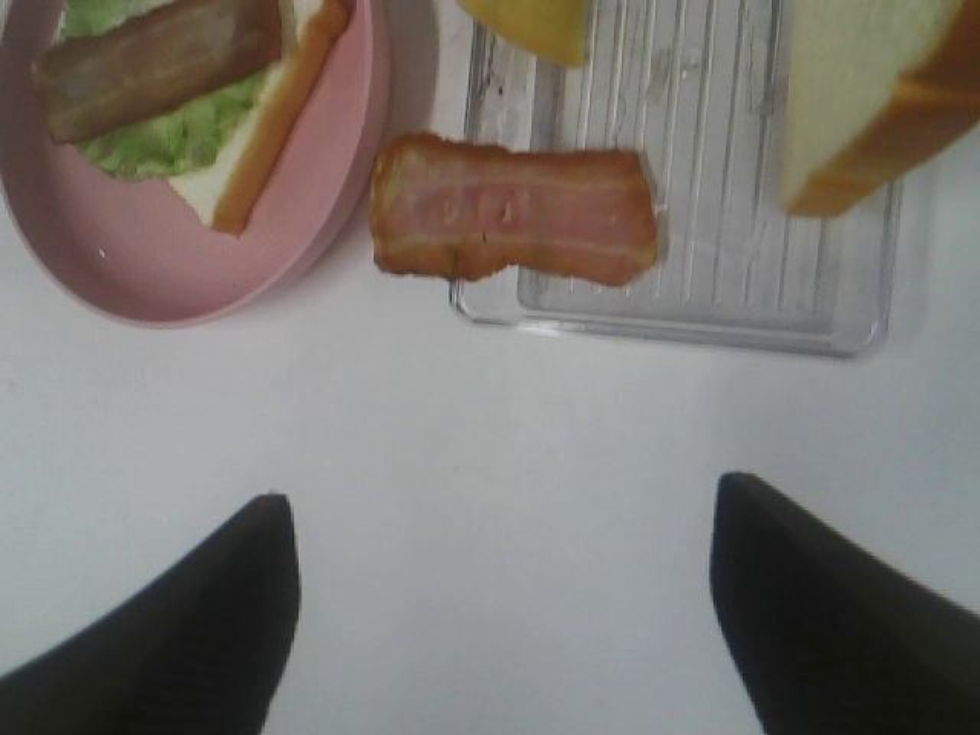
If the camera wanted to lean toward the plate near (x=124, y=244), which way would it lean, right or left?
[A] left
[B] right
[A]
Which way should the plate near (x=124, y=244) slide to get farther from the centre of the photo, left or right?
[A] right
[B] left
[B]
